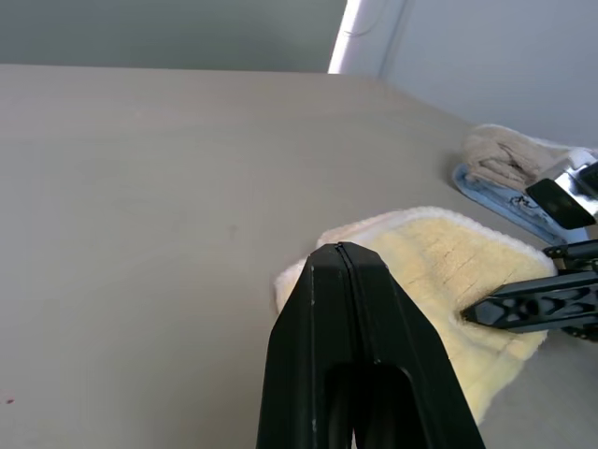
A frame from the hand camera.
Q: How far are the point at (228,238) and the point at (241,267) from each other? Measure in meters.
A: 0.033
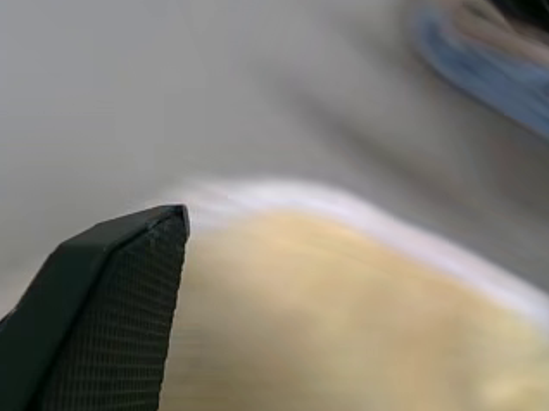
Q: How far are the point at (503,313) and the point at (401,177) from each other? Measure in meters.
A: 0.068
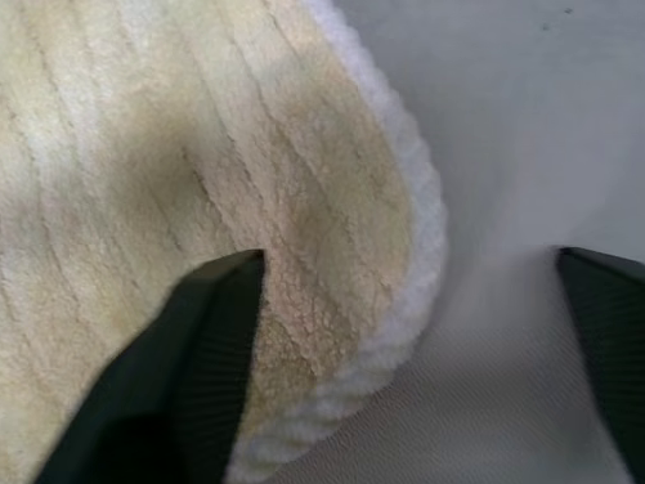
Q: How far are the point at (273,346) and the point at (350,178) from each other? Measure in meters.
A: 0.037
